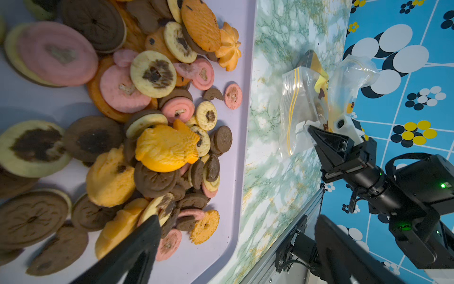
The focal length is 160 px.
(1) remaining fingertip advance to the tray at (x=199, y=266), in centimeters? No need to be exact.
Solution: 6 centimeters.
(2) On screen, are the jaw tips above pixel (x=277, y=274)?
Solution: Yes.
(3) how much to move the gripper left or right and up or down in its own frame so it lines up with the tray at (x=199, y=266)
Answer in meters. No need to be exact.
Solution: 0.05 meters to the left and 0.17 meters down.
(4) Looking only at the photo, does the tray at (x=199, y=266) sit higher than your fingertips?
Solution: No.
